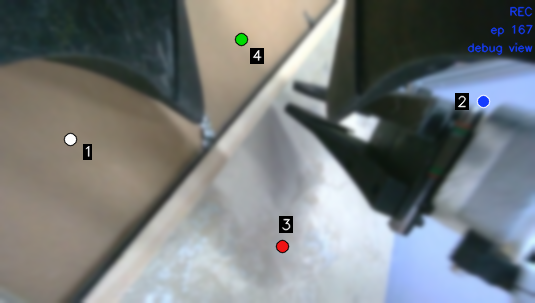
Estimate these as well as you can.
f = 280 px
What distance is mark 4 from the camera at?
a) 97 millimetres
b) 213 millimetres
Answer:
b)
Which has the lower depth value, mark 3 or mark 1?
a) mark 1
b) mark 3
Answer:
a)
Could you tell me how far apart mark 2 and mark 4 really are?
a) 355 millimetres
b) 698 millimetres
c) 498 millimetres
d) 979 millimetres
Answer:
b)
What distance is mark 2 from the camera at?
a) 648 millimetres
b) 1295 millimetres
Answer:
a)
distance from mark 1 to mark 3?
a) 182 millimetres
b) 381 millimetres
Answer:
a)
